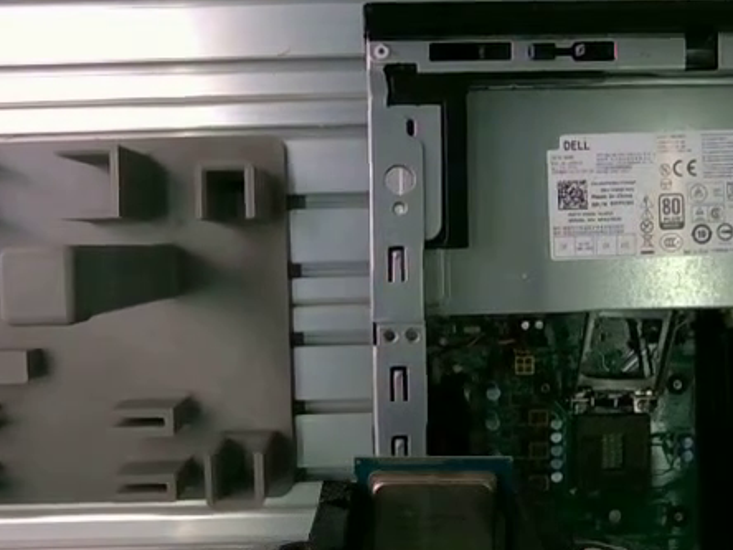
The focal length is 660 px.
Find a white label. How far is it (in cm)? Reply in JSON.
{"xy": [633, 194], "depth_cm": 22.3}
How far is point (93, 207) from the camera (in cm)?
37.3
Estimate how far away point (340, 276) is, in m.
0.381
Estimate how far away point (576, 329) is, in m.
0.364
